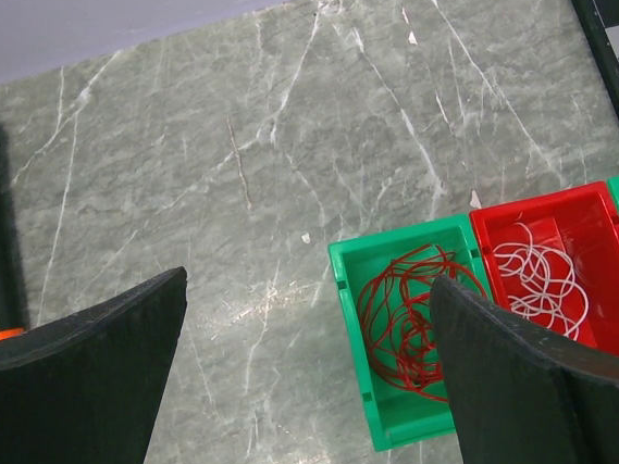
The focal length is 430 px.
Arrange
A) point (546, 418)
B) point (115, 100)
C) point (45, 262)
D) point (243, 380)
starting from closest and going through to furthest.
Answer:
point (546, 418), point (243, 380), point (45, 262), point (115, 100)

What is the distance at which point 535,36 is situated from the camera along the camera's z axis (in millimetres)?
459

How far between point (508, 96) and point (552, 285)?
0.204 metres

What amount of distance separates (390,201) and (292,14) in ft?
0.796

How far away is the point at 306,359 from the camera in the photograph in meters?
0.413

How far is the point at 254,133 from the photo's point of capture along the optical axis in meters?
0.457

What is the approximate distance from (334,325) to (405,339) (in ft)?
0.226

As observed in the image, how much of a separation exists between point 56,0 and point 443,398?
52.5 cm

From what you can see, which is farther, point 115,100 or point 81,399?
point 115,100

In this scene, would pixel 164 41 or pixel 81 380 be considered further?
pixel 164 41

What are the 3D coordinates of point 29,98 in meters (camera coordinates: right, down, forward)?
(-0.311, -0.149, 0.479)

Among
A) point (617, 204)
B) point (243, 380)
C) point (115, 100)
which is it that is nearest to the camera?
point (617, 204)

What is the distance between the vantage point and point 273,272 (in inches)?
16.90

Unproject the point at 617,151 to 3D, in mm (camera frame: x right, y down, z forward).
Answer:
(322, -84, 430)

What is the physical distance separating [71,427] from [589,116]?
20.48 inches

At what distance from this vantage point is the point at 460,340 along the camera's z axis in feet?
0.371

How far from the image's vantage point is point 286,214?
439mm

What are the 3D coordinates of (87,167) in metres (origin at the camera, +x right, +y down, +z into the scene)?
(-0.237, -0.069, 0.461)

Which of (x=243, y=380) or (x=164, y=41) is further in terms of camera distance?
(x=164, y=41)

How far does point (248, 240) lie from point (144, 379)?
322 mm

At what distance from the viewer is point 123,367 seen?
10.5 cm

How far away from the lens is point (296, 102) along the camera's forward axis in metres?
0.460

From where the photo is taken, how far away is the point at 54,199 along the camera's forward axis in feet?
1.497
